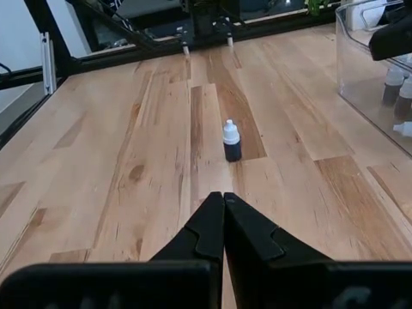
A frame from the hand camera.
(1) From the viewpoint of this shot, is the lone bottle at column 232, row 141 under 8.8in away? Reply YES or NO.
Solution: NO
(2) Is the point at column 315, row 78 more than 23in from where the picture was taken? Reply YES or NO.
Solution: NO
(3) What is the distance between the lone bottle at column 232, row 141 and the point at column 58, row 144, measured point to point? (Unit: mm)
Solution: Just about 283mm.
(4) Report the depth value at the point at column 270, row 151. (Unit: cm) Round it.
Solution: 33cm from the camera.
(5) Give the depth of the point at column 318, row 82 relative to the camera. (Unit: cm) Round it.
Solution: Roughly 44cm.
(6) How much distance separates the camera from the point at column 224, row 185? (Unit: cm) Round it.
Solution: I'd say 29cm.
